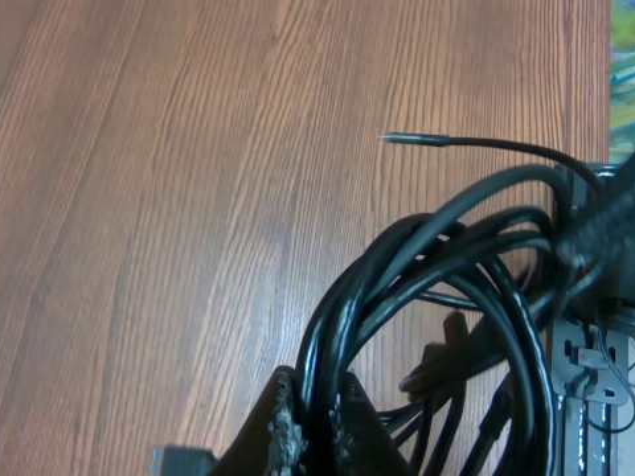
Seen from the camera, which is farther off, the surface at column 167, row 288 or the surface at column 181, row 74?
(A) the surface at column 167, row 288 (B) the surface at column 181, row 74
B
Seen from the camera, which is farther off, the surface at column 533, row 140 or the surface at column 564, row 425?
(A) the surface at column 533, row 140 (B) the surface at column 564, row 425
A
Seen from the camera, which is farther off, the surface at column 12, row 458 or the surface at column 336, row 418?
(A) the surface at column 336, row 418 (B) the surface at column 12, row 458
B
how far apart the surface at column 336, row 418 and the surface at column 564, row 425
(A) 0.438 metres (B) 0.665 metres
A
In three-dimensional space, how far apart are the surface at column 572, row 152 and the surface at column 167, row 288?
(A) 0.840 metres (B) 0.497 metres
B
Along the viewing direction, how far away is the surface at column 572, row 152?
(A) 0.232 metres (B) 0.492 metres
B
